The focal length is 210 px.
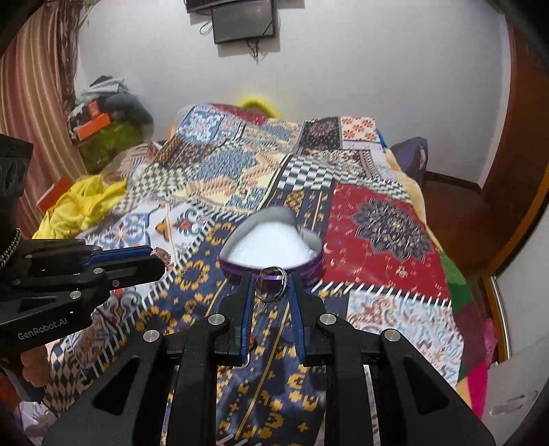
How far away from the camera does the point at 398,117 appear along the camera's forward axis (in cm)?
112.1

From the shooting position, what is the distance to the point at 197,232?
11.05 inches

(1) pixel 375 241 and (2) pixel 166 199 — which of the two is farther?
(2) pixel 166 199

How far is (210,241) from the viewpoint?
0.265m

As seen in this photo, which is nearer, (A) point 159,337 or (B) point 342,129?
(A) point 159,337

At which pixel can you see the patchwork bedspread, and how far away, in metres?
(377, 233), 0.230 metres

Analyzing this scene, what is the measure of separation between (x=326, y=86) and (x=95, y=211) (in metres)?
1.391

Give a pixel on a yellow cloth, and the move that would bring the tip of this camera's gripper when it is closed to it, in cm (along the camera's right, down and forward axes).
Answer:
[85,202], offset (-59.3, -11.5, 37.0)

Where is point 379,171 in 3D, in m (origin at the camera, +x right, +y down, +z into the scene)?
(0.275, -0.137, 0.458)

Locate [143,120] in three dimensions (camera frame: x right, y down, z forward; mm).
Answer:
(-1045, -897, 1398)

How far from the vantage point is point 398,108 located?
1.077 m

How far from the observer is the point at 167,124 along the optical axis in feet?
4.814

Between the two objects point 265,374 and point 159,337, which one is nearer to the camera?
point 159,337

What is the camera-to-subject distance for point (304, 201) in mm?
296

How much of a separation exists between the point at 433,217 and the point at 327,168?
4.028 ft

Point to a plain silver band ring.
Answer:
(271, 282)

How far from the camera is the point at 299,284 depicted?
106mm

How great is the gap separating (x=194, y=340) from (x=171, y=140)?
0.639 metres

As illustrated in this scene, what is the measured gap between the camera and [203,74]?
3.799ft

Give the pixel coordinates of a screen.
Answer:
(243,20)

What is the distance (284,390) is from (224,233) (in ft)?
0.662
